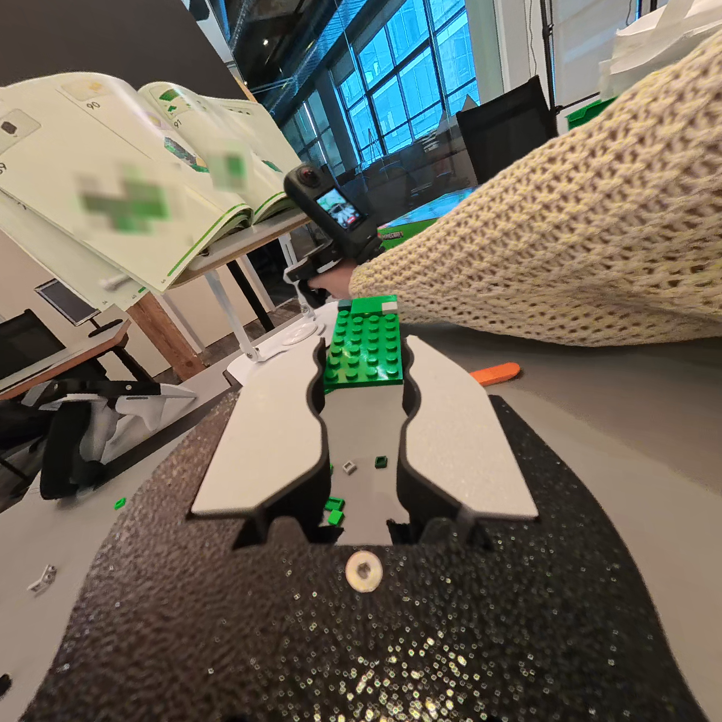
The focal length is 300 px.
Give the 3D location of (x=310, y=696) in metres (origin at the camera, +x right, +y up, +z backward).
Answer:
(-0.006, -0.042, -0.038)

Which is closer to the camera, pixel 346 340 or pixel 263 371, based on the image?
pixel 263 371

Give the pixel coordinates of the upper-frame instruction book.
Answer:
[117,176]

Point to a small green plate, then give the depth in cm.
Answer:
(365, 348), 13.5 cm

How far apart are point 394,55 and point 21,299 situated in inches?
210.08

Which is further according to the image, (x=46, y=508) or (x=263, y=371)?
(x=46, y=508)

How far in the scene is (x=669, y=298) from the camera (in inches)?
6.09

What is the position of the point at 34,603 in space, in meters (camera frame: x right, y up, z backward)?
(-0.240, -0.178, -0.222)

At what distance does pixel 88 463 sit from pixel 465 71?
531.0 centimetres

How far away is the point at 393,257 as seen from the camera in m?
0.274

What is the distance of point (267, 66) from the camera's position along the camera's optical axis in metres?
4.353

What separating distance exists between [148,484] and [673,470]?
0.693ft

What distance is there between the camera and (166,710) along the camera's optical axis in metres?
0.037

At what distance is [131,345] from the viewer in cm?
315.0

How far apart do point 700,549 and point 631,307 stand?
0.418 ft

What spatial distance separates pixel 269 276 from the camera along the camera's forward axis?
397.7 cm

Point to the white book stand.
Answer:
(273, 348)

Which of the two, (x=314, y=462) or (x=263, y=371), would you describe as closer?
(x=314, y=462)

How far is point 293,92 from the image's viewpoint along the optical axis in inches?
192.28

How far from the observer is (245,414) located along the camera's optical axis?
0.281ft
